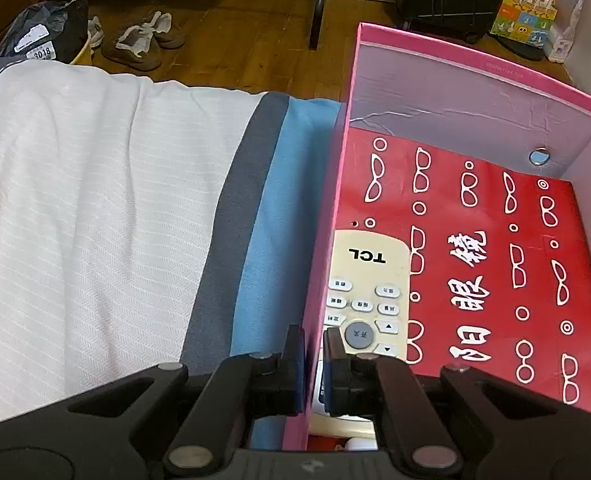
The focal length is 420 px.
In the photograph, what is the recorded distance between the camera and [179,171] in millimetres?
296

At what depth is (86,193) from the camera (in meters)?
0.278

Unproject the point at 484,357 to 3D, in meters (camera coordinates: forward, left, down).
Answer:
(0.217, -0.109, 0.068)

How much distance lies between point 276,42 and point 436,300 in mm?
1098

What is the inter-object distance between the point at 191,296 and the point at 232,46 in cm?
104.6

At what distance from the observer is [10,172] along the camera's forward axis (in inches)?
10.98

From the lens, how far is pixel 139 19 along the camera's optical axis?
113.5cm

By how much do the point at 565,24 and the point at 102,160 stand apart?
1.703 m

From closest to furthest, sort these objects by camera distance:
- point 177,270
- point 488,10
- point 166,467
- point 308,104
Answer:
point 166,467, point 177,270, point 308,104, point 488,10

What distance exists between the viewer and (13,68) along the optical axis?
13.86 inches

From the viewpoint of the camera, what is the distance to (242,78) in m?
1.027

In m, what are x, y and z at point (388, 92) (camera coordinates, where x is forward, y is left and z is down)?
(0.268, -0.063, -0.101)

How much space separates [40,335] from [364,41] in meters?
0.272

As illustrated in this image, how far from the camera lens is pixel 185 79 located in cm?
100.7

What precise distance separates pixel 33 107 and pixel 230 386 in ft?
1.193

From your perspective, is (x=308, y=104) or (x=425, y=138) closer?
(x=425, y=138)

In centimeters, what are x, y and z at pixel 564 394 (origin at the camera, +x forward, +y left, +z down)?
(20.3, -16.3, 9.4)

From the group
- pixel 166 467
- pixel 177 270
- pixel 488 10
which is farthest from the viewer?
pixel 488 10

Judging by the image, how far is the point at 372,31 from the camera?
231mm

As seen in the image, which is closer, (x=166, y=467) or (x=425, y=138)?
(x=166, y=467)

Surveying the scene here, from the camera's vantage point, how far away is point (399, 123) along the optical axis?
0.943 feet

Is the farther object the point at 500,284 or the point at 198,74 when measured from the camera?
the point at 198,74

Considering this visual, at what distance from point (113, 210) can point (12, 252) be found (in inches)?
3.26
